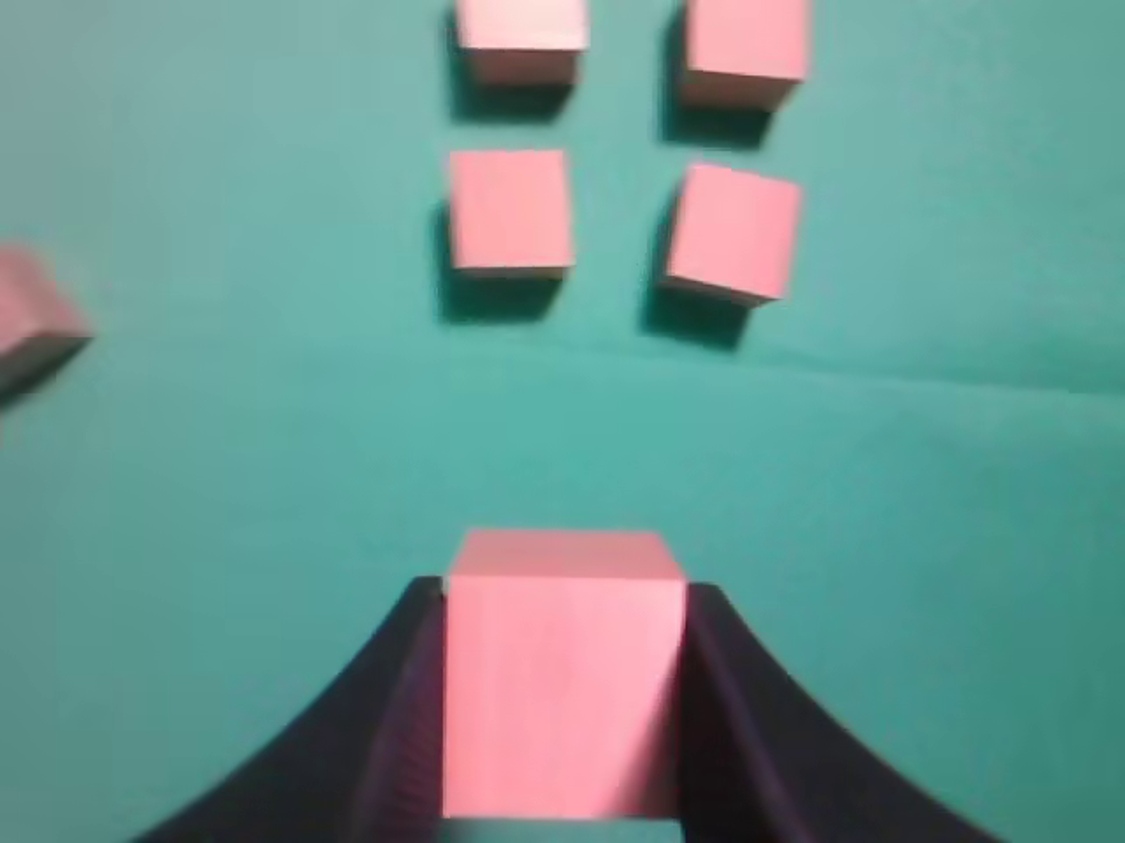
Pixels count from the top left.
> How much is the width of the pink cube @ x=735, y=218?
The estimated width of the pink cube @ x=735, y=218 is 1.2 inches.
> Guess how far the pink cube @ x=735, y=218 is from the lens.
The z-distance from the camera to the pink cube @ x=735, y=218 is 8.9 inches.
